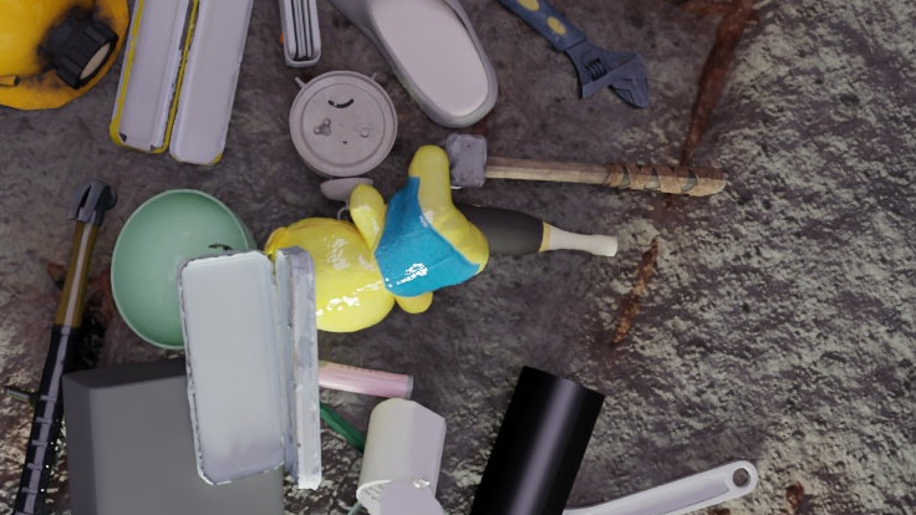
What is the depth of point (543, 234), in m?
1.127
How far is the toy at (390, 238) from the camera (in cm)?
106.0
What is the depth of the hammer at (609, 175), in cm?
113.6
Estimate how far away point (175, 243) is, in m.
1.050
